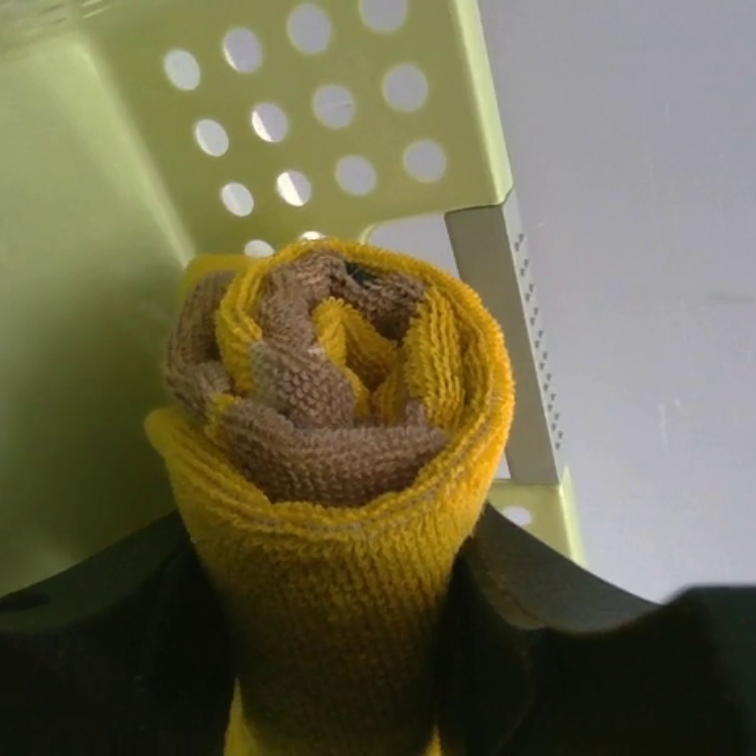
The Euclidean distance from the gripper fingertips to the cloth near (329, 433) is 0.06 meters.
